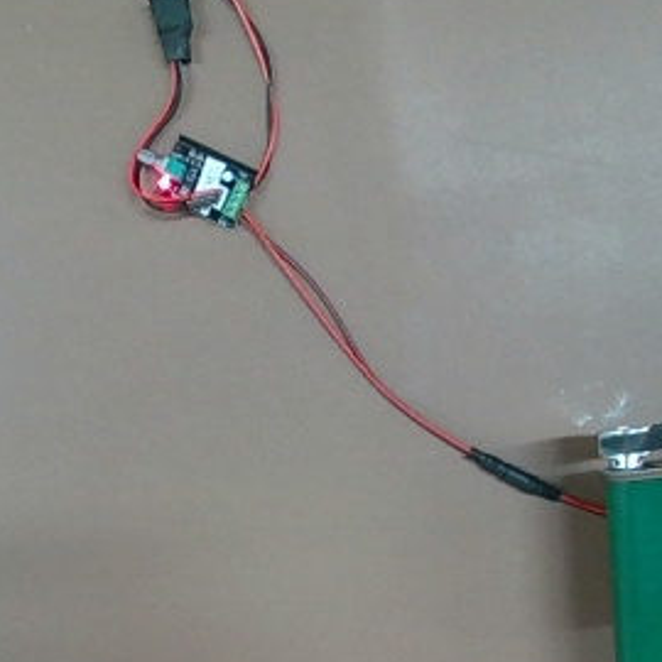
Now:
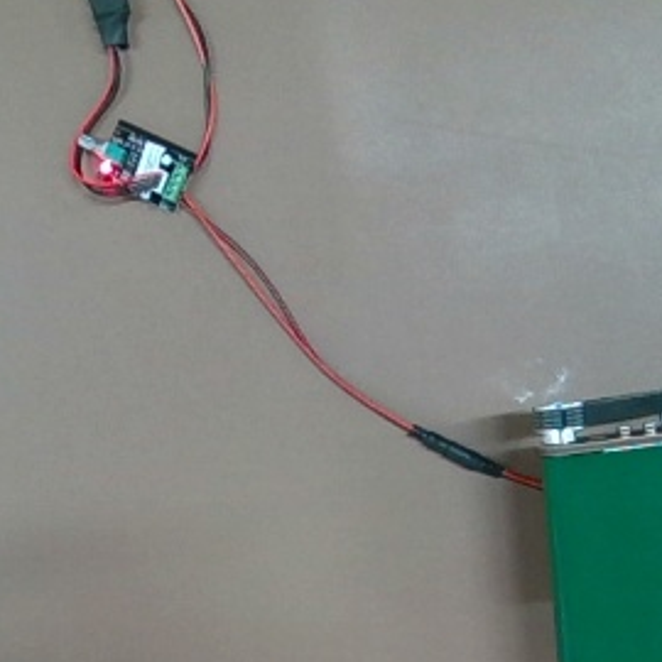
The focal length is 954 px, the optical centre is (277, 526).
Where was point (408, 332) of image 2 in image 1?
[467, 353]
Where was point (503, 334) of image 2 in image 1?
[564, 357]
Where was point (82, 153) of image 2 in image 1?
[141, 167]
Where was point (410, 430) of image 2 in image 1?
[467, 452]
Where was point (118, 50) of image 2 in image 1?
[181, 64]
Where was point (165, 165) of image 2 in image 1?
[226, 181]
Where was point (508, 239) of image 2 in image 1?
[570, 260]
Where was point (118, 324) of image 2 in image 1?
[173, 341]
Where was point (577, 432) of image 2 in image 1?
[643, 458]
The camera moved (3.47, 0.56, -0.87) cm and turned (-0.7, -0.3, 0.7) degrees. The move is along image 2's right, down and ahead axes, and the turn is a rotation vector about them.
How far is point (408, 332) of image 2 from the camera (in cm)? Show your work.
Match in image 1: (467, 353)
Lens distortion: small
Without the rotation = (467, 353) rotated by (0.7, 0.3, -0.7) degrees = (470, 338)
Shift in x = 470 - 408 = 62 px
Pixels from centre = 470 - 277 = 193 px
Depth = (focal length * move right - pixels from centre * move ahead) / shift = (954 * 3.47 - 193 * (-0.87)) / 62 = (3310.38 - (-167.91)) / 62 = 3478.29 / 62 = 56.1 cm
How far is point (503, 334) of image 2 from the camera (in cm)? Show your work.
Match in image 1: (564, 357)
Lens distortion: small
Without the rotation = (564, 357) rotated by (0.7, 0.3, -0.7) degrees = (568, 341)
Shift in x = 568 - 503 = 65 px
Pixels from centre = 568 - 277 = 291 px
Depth = (focal length * move right - pixels from centre * move ahead) / shift = (954 * 3.47 - 291 * (-0.87)) / 65 = (3310.38 - (-253.17)) / 65 = 3563.55 / 65 = 54.8 cm
